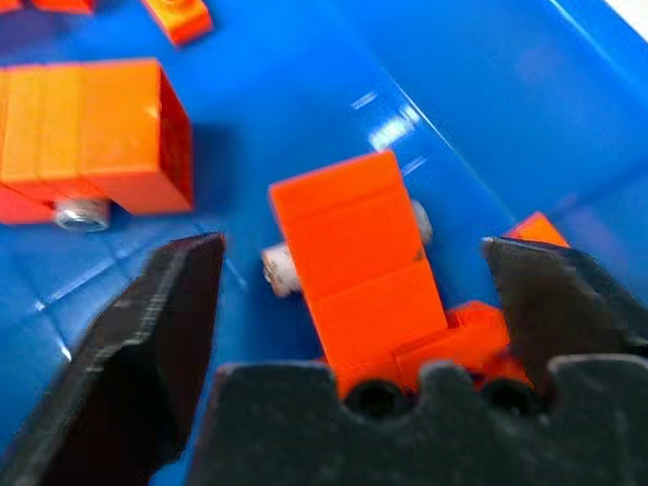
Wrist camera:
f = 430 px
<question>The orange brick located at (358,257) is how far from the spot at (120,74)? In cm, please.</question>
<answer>7.4</answer>
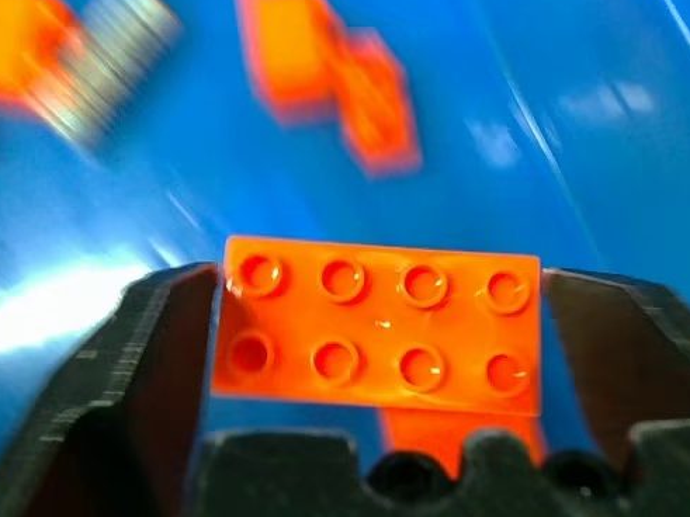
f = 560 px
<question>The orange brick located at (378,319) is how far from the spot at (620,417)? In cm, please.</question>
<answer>4.0</answer>
